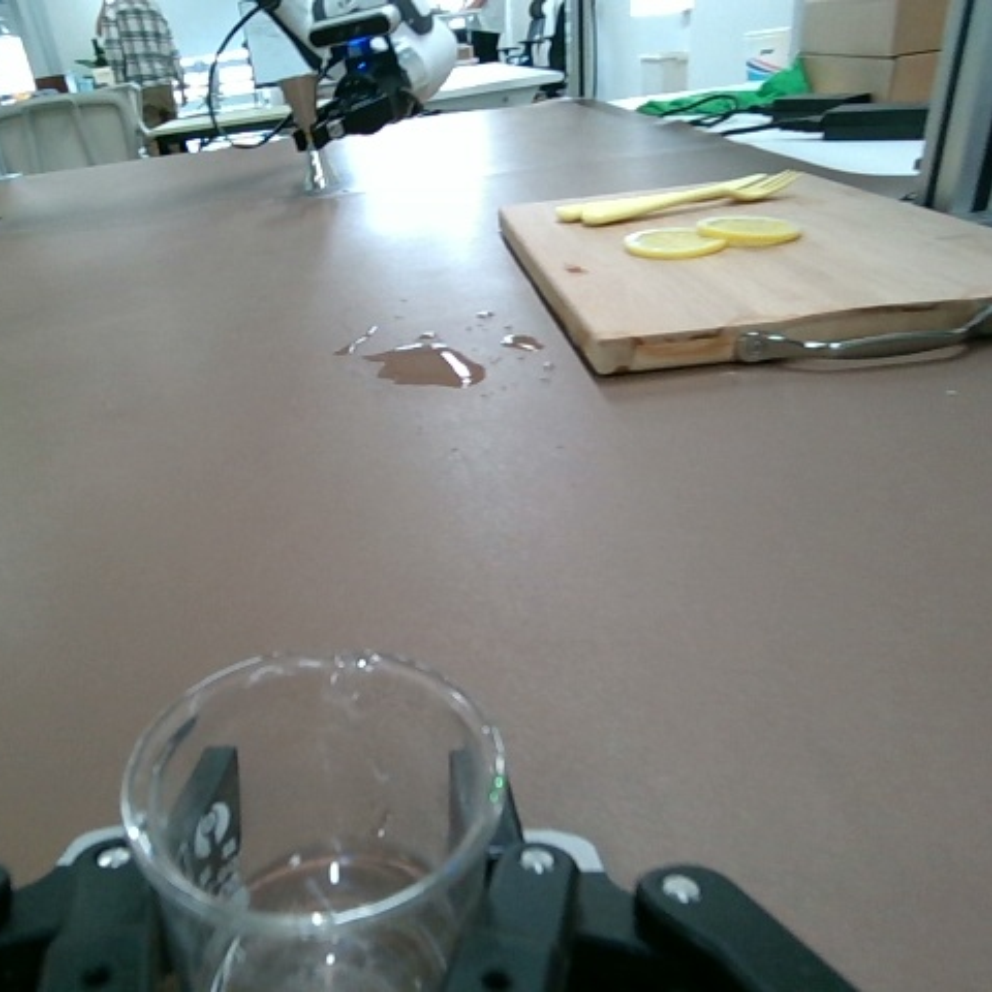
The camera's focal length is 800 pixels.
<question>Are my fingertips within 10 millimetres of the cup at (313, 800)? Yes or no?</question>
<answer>no</answer>
